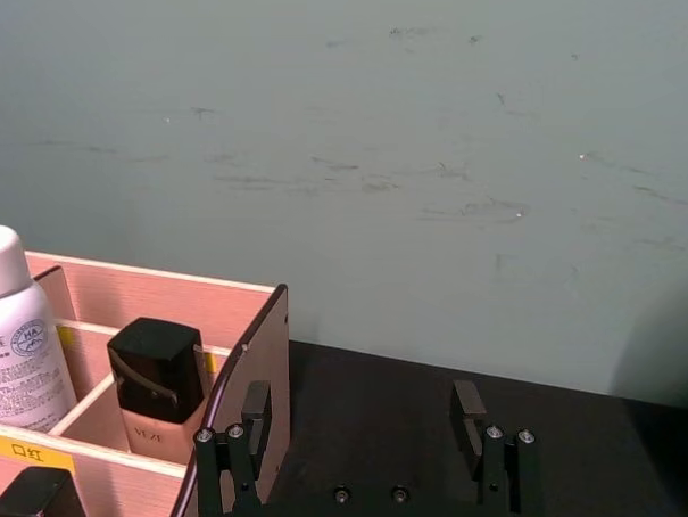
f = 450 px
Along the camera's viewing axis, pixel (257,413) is 14.5 cm out.
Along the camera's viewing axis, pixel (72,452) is 20.3 cm out.
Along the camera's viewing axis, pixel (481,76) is 32.9 cm out.
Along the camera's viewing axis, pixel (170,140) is 40.7 cm out.
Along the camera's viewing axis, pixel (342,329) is 45.2 cm out.
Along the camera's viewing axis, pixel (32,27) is 39.1 cm out.
